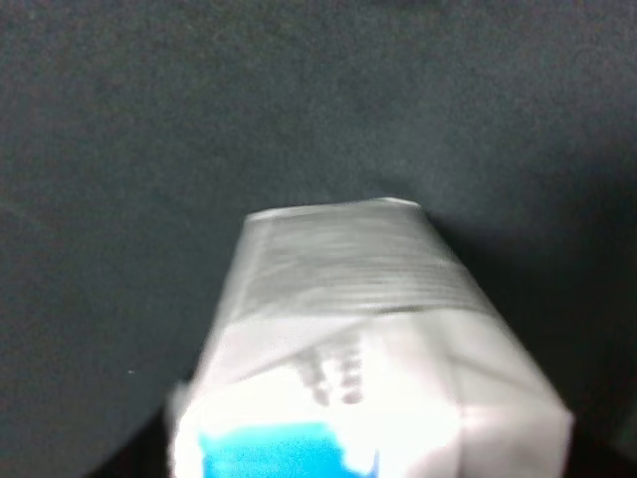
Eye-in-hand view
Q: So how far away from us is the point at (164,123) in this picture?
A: Looks like 16.0 cm.
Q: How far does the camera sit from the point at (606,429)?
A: Around 18.0 cm.
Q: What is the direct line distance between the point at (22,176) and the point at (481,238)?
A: Approximately 12.5 cm.
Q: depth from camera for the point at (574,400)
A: That's 17.7 cm.
